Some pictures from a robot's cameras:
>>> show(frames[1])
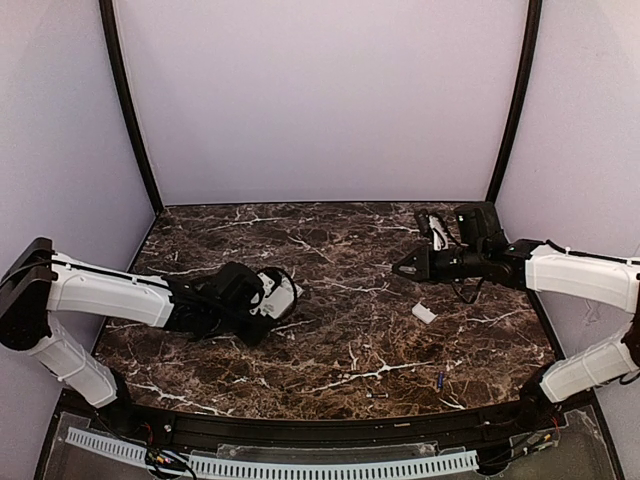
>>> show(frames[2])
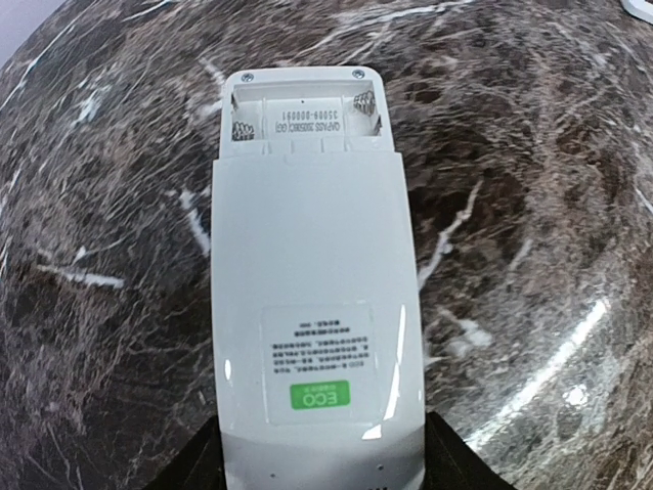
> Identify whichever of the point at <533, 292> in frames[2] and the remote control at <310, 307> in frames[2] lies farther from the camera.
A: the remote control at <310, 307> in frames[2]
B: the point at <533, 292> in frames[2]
B
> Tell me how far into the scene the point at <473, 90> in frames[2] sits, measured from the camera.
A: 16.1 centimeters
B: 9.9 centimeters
A
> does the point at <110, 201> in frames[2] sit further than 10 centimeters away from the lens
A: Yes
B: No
A
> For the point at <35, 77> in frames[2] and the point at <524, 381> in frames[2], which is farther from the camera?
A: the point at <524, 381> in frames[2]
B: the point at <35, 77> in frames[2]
B
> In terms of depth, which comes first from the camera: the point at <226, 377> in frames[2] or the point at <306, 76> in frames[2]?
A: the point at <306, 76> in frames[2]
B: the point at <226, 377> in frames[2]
B
